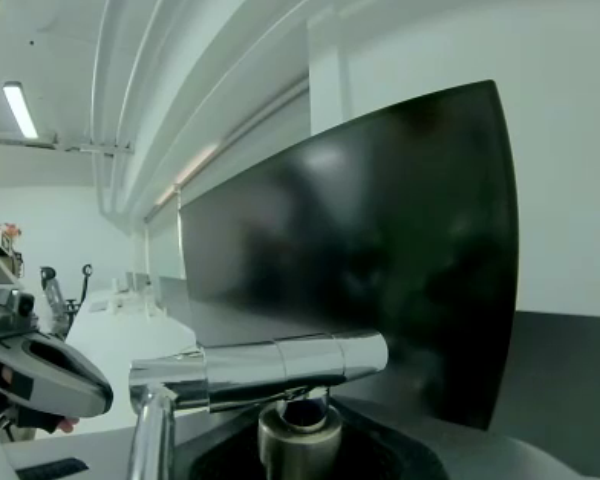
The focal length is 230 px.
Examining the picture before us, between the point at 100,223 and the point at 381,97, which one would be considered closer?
the point at 381,97

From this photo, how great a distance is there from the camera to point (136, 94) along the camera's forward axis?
1044mm

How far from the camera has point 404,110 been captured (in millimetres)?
185

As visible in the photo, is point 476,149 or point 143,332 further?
point 143,332

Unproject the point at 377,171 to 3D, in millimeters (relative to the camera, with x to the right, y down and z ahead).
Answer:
(70, -63, 206)

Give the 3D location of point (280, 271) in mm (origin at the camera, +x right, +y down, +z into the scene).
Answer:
(-25, 40, 296)

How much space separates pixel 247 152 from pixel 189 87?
0.497 meters

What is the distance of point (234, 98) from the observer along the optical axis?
95.8 cm

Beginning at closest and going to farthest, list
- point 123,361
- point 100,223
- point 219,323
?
point 219,323 → point 123,361 → point 100,223

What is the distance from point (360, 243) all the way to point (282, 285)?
12.5 cm

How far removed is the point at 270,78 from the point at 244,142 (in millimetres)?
382

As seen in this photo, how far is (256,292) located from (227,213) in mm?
143

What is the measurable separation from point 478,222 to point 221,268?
0.381 meters

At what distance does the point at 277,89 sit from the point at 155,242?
2.590 m

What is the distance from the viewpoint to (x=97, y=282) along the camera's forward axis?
9.159ft

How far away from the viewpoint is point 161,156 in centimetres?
174.0

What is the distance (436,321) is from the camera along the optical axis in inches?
6.64

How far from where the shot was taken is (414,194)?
184 mm

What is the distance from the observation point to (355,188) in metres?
0.221

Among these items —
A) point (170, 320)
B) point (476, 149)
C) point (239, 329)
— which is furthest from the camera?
point (170, 320)

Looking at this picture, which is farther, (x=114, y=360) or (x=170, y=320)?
(x=170, y=320)

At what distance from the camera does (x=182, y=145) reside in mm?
1345

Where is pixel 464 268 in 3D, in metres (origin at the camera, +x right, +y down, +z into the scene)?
(0.127, 0.018, 0.156)
